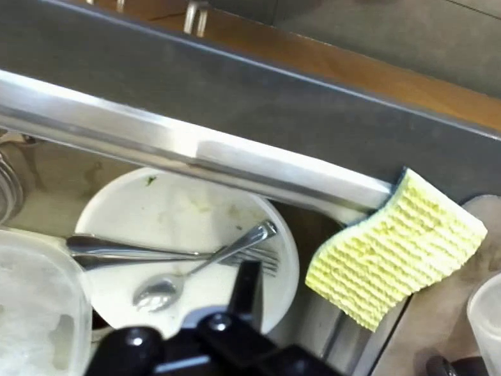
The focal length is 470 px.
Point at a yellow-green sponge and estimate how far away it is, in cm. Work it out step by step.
Location: (399, 249)
Edge pixels: (336, 306), (451, 201)
Size in the image = sqrt((451 - 336)^2 + (306 - 201)^2) = 156 px
Physical size: about 11.3 cm
Distance from the camera = focal length * physical size / size in the image = 470 * 11.3 / 156 = 34.0 cm
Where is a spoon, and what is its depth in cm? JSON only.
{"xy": [158, 292], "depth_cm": 47.0}
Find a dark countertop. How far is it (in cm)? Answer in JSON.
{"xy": [342, 128], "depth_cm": 29.8}
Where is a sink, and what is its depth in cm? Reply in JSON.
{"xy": [176, 132], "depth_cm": 28.9}
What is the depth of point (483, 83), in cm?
113.8
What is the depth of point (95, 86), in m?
0.28
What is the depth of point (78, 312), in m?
0.45
